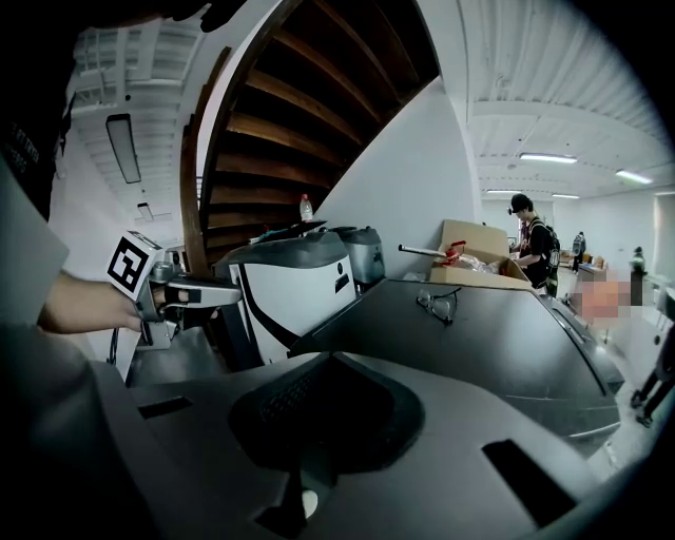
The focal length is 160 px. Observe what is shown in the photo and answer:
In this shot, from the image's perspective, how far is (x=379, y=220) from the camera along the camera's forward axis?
1518mm

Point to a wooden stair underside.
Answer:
[317,96]

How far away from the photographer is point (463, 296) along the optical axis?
414 millimetres

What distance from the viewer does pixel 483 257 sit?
0.96m

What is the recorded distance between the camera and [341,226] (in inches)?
68.85

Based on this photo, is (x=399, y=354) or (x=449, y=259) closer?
(x=399, y=354)

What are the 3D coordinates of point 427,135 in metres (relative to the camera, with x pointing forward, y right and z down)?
(1.022, 0.810, -1.213)

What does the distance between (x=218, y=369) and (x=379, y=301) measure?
1.74m

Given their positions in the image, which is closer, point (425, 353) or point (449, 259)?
point (425, 353)

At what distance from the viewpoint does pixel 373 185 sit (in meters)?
1.42

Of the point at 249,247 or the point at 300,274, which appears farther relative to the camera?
the point at 249,247

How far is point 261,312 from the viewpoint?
580 millimetres

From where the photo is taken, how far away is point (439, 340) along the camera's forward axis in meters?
0.27

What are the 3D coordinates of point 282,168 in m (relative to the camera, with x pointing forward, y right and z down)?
(1.132, -0.439, -0.863)

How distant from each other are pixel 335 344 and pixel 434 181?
152.7cm

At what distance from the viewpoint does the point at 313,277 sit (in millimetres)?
554

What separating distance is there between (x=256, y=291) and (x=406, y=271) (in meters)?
1.39

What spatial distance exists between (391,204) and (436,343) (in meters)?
1.43
